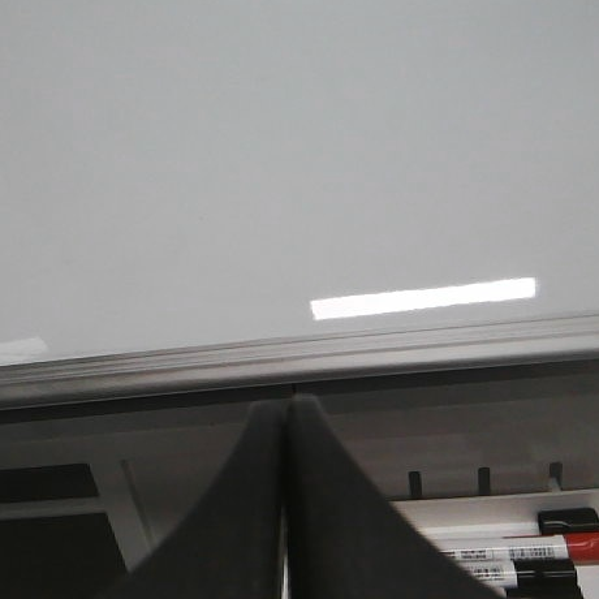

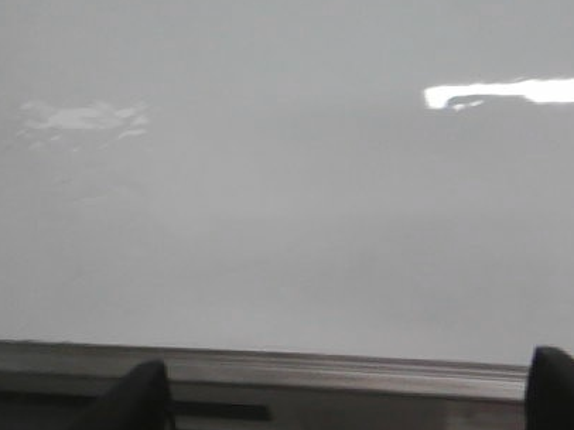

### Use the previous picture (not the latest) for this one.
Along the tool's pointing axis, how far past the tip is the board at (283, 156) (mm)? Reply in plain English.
Close to 210 millimeters.

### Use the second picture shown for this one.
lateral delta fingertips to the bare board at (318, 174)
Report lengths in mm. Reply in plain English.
It's 13 millimeters to the left.

